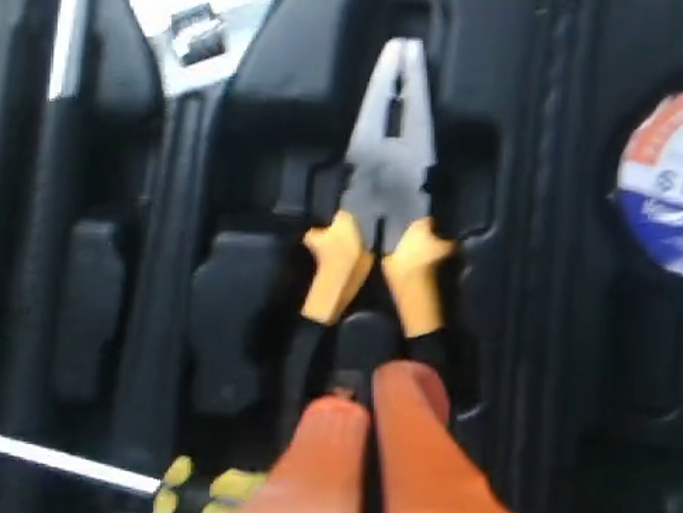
[request] From where this photo was taken, how far away is the point at x=274, y=481?
Options: 8.2 cm | 11.9 cm
[reply] 8.2 cm
[request] For the log: distance between the point at x=453, y=472 and the point at x=274, y=481?
Options: 1.1 cm | 2.1 cm
[reply] 2.1 cm
[request] From this vantage point, how far off is the point at x=381, y=454?
Options: 5.1 cm | 9.3 cm | 2.8 cm | 1.5 cm
[reply] 9.3 cm
[request] What's the distance from my viewpoint to the point at x=312, y=432?
Options: 9.4 cm | 17.7 cm | 33.2 cm
[reply] 9.4 cm
[request] What's the camera's distance to the point at x=453, y=472?
Options: 13.7 cm | 8.4 cm
[reply] 8.4 cm
[request] Distance between the point at x=312, y=432 and the point at x=381, y=454 please
[reply] 1.0 cm.
